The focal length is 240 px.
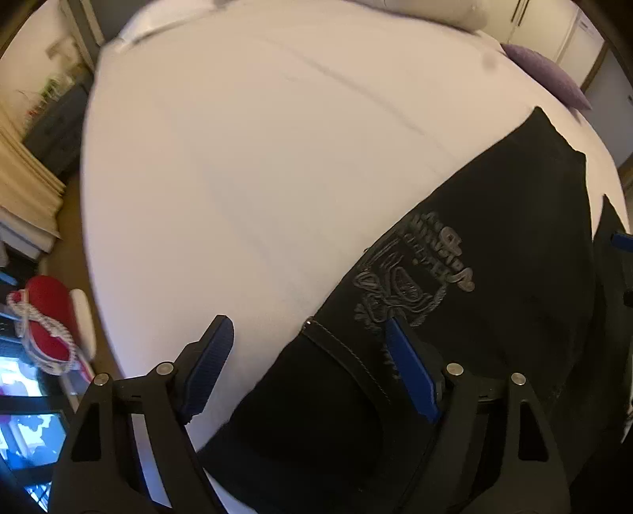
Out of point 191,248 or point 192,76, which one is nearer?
point 191,248

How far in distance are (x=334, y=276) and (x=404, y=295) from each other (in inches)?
1.59

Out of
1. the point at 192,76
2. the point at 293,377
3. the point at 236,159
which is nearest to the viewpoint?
the point at 293,377

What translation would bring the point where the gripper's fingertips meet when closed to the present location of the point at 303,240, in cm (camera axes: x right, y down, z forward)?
(-0.5, -4.3, 0.3)

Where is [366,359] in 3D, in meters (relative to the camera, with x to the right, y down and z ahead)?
(0.027, 0.052, 0.113)

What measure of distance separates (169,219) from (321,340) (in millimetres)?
118

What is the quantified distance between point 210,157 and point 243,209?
0.057m

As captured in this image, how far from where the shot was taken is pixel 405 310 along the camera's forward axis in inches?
4.84

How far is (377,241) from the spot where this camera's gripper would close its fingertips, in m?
0.057

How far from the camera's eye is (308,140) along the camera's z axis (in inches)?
6.40

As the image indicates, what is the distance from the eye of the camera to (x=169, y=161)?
155 mm

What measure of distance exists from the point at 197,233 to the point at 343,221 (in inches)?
3.42

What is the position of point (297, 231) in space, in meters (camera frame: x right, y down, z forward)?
(-0.008, -0.014, 0.135)

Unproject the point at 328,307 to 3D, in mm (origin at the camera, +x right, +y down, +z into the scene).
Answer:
(8, 26, 122)

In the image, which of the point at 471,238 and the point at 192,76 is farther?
the point at 192,76

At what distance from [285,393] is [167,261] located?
9.9 centimetres

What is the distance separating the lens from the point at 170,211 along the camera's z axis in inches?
5.45

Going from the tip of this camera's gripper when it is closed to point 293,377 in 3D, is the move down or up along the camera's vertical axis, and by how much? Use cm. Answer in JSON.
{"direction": "down", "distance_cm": 2.6}

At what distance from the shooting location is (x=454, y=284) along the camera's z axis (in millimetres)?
127

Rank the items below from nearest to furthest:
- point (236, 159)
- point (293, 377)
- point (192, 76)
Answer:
point (293, 377) → point (236, 159) → point (192, 76)

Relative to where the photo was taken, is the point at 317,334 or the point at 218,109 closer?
the point at 317,334

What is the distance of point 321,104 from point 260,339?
0.188 meters

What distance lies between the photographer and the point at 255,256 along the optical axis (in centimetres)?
12.9

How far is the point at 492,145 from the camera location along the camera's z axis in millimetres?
176

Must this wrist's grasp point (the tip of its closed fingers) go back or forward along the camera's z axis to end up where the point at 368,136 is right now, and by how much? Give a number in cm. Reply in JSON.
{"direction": "forward", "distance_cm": 3.7}

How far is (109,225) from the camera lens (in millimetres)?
134

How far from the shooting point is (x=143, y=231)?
13.3cm
